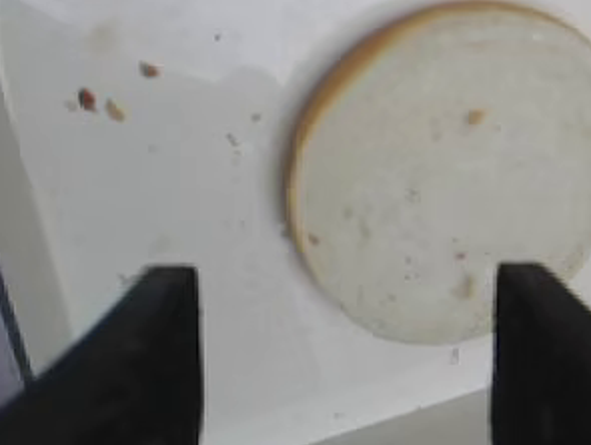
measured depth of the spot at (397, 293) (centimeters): 27
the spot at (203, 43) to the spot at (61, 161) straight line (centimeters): 4
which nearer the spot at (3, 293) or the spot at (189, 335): spot at (189, 335)
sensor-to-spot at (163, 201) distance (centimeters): 24
